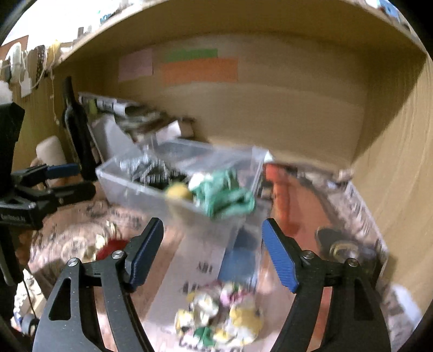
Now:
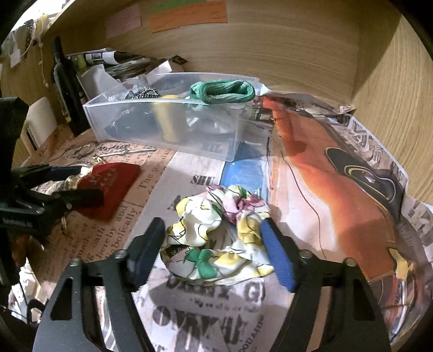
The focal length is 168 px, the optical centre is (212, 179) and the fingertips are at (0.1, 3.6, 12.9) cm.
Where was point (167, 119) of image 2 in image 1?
[176, 205]
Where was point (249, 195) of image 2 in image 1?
[240, 289]
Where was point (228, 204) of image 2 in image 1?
[224, 298]
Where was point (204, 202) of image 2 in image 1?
[206, 297]
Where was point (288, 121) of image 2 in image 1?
[287, 196]
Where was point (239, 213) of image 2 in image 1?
[230, 304]
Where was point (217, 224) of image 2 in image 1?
[215, 312]
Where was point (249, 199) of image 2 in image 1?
[239, 293]
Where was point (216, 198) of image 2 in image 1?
[215, 293]
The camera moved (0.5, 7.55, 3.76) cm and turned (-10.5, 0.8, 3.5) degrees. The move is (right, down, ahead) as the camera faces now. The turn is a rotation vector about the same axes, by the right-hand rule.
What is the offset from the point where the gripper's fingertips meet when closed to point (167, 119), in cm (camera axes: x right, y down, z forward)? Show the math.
In image 1: (176, 205)
Lens distortion: too large to triangulate
Depth by eye: about 17.6 cm
Right of the camera: about -5.1 cm
Down from the camera: about -6.8 cm
Offset = (right, down, depth) - fingertips = (-5.1, -6.8, 17.6) - (0.1, 3.6, 12.9) = (-5.2, -10.4, 4.7) cm
Between the fingers? no
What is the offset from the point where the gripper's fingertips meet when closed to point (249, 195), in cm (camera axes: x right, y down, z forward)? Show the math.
In image 1: (240, 289)
Lens distortion: too large to triangulate
Depth by eye: about 13.1 cm
Right of the camera = (x - centre x) * depth / focal length = (249 - 212) * 13.1 / 168 = 2.9 cm
Down from the camera = (y - centre y) * depth / focal length = (195 - 179) * 13.1 / 168 = 1.2 cm
Offset = (right, down, depth) - fingertips = (2.9, 1.2, 13.1) - (0.1, 3.6, 12.9) = (2.8, -2.4, 0.2) cm
Between the fingers? no
